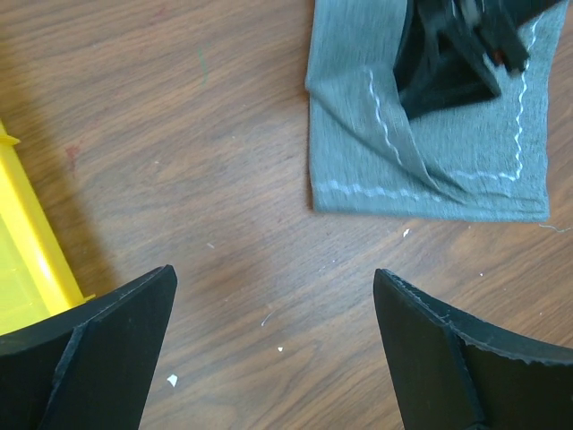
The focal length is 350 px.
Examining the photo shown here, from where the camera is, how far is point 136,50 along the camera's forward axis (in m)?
0.279

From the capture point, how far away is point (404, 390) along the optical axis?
0.360ft

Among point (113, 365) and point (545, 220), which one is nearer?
point (113, 365)

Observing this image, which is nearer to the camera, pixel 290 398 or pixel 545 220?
pixel 290 398

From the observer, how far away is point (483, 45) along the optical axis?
0.215m

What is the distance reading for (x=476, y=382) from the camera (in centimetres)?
6.8

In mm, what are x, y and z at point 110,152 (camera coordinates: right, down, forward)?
(-143, -51, 272)

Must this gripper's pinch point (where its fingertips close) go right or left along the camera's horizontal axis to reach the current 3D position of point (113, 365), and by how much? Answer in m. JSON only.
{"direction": "left", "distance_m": 0.042}

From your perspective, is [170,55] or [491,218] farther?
[491,218]

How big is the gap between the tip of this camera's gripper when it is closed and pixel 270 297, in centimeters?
14.9

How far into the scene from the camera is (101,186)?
269mm

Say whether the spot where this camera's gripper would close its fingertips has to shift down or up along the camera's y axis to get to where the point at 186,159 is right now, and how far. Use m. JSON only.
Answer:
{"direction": "up", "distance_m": 0.072}

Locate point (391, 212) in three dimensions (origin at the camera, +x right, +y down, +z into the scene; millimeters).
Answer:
(89, -5, 314)

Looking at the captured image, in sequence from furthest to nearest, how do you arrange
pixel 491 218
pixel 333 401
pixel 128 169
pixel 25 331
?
pixel 491 218
pixel 333 401
pixel 128 169
pixel 25 331

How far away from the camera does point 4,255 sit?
0.252 metres

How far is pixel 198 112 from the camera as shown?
0.940 feet

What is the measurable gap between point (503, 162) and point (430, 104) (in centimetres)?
12.1

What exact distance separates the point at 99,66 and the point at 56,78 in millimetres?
33

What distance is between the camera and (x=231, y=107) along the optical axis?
0.959 feet

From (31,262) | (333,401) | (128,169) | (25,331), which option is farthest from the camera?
(333,401)

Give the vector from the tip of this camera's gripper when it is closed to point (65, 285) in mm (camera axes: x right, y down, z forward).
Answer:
(-131, 17, 64)

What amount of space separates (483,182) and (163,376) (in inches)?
13.13

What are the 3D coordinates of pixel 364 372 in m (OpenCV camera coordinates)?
(0.063, 0.135, 0.304)

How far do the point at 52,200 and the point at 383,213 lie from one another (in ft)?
0.881

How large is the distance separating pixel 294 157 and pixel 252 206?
5.6 centimetres

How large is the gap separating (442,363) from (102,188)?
0.878 feet

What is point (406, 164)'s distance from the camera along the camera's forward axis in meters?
0.309
